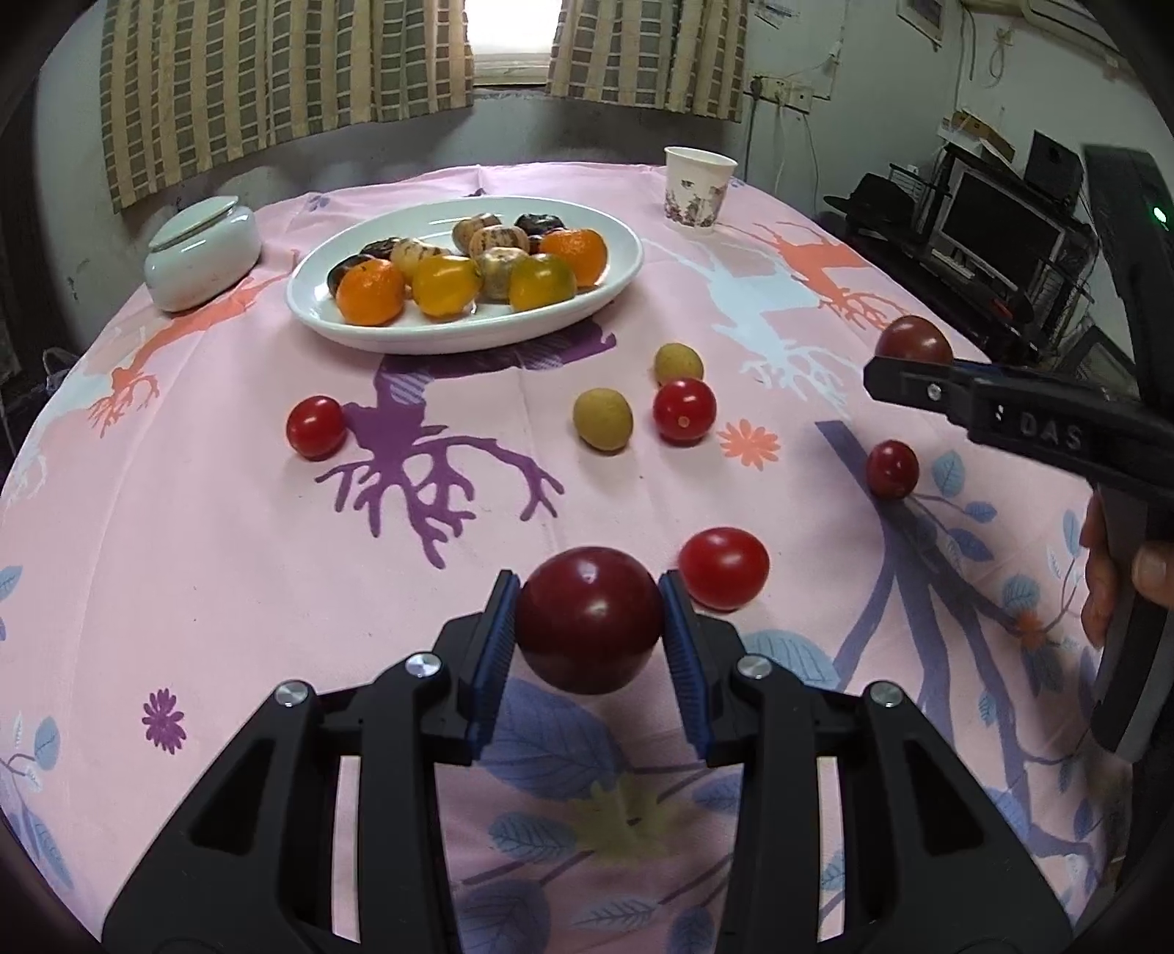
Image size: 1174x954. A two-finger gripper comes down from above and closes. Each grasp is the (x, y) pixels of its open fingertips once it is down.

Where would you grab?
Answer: [[850, 447], [920, 512]]

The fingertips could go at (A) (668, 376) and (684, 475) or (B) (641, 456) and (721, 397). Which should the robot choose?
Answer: B

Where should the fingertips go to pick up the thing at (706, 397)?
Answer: [[646, 381], [710, 469]]

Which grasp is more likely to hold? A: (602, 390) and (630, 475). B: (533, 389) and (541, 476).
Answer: A

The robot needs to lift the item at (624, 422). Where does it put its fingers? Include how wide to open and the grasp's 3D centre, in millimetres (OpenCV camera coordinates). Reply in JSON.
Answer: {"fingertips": [[560, 415], [642, 449]], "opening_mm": 41, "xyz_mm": [6, -15, 203]}

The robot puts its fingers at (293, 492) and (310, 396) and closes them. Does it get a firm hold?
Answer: Yes

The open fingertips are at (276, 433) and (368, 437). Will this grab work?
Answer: Yes

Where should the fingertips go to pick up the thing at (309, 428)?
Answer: [[274, 460], [365, 409]]

